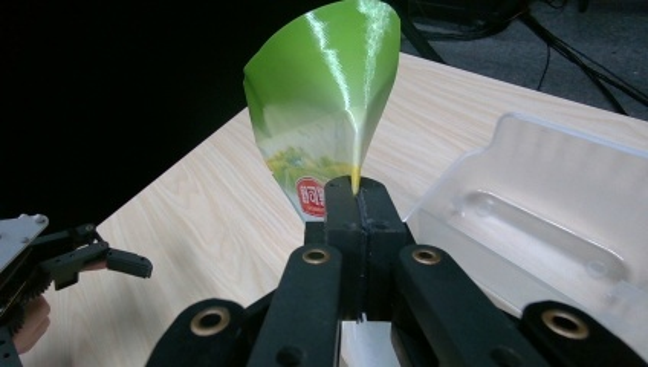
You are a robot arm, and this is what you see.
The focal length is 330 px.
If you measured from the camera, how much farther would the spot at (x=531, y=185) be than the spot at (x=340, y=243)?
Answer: by 186 millimeters
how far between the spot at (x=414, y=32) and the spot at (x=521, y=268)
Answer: About 1343 millimeters, straight-line.
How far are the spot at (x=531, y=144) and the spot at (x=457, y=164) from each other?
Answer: I get 53 millimeters.
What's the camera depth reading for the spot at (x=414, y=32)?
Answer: 1384 millimeters, roughly.
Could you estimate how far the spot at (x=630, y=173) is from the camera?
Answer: It's 201 millimeters away.
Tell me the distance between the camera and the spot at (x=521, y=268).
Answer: 258 millimeters from the camera.
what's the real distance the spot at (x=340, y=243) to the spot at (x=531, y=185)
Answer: Best guess: 249 millimeters.
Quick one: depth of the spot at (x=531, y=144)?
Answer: Roughly 240 millimeters from the viewpoint.
